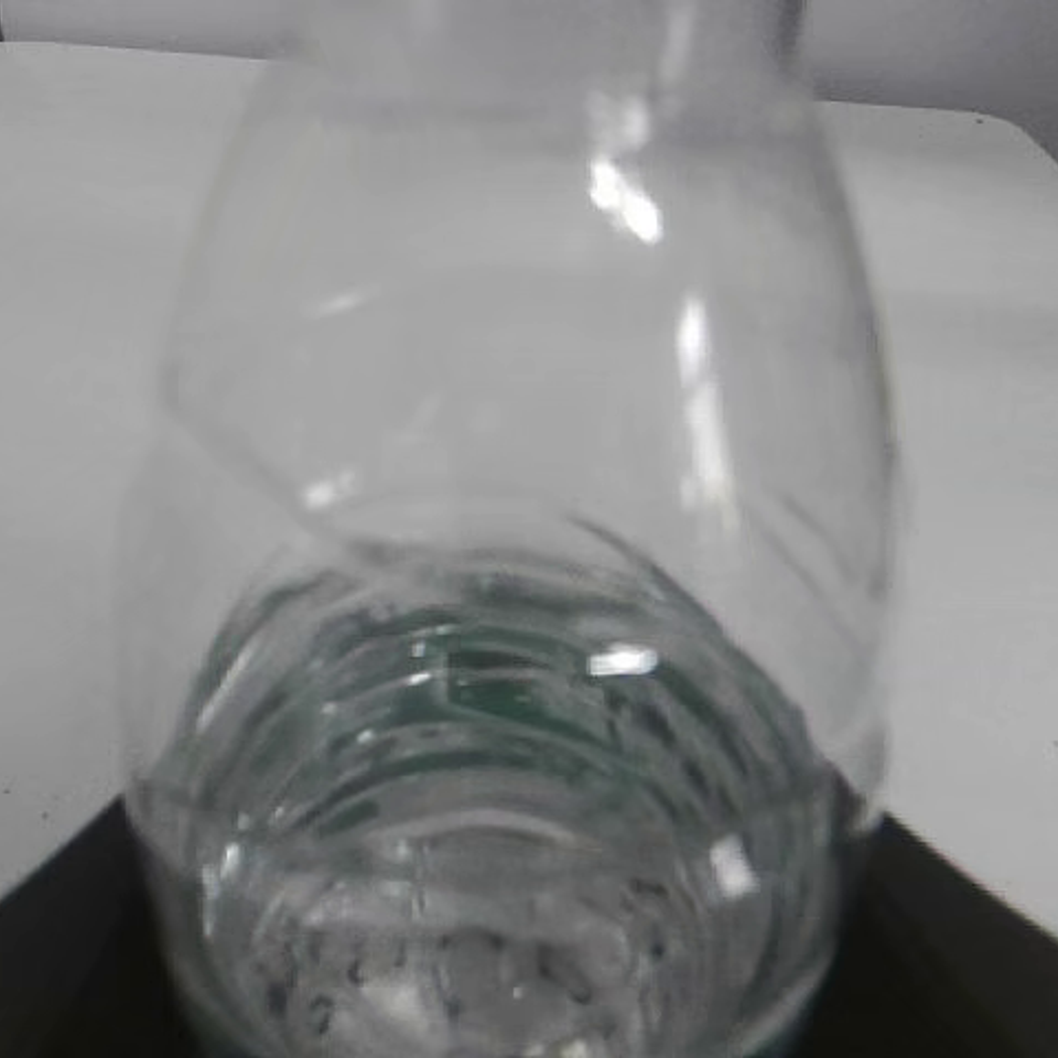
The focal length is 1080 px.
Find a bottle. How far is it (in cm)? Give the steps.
Location: (508, 556)
Edge pixels: (126, 529), (891, 529)
Apparent size = 891 - 126 = 765 px
Physical size ≈ 20.4 cm
Depth = focal length * physical size / apparent size = 1080 * 20.4 / 765 = 28.8 cm
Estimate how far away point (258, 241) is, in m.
0.42
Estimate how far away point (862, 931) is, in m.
0.09
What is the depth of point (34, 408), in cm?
31.8
